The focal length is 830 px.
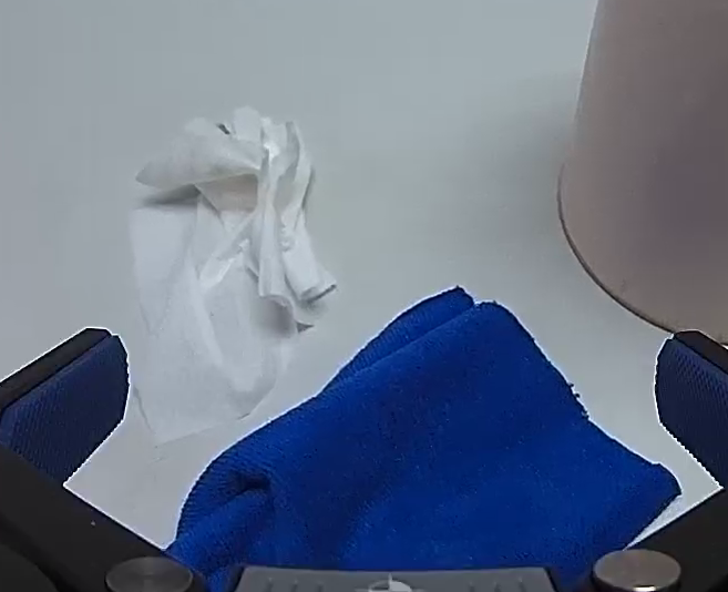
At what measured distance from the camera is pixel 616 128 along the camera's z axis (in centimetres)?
31.2

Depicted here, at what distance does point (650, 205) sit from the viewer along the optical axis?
316 mm

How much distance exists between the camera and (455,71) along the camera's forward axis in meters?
0.461

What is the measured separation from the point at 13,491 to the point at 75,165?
1.234ft

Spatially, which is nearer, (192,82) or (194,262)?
(194,262)

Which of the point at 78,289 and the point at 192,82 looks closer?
the point at 78,289

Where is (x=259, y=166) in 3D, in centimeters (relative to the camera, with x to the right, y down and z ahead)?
(-4.7, -5.8, 37.3)

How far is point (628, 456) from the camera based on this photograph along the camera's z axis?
0.313 meters

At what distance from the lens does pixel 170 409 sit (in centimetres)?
33.7

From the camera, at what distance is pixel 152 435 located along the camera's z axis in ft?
1.098

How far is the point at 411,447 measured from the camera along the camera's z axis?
0.305 metres

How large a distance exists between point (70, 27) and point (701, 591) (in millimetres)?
526

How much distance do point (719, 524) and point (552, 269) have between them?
1.020ft

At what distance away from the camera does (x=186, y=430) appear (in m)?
0.336

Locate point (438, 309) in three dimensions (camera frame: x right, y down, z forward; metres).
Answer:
(0.031, 0.006, 0.347)

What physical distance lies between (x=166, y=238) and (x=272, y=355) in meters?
0.085

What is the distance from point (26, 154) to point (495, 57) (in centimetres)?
27.6

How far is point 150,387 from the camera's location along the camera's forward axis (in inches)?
13.39

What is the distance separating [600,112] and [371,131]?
146mm

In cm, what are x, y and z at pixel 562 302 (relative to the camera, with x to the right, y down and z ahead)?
(8.8, 0.4, 36.7)
